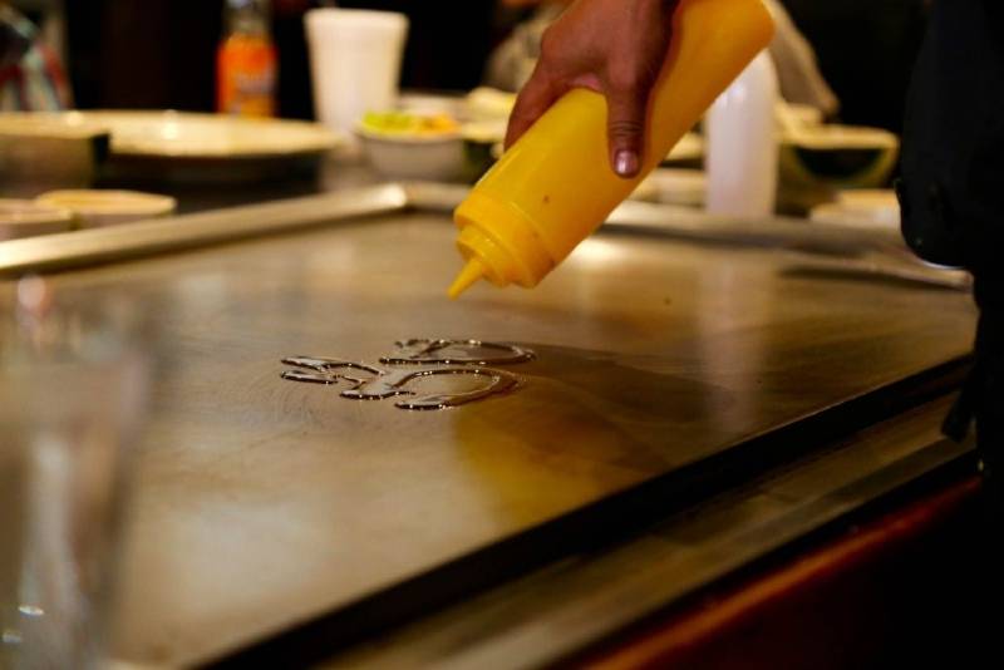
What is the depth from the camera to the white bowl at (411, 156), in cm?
224.1
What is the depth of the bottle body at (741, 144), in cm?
213.5
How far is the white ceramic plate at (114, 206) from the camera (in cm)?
190.6
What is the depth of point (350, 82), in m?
2.576
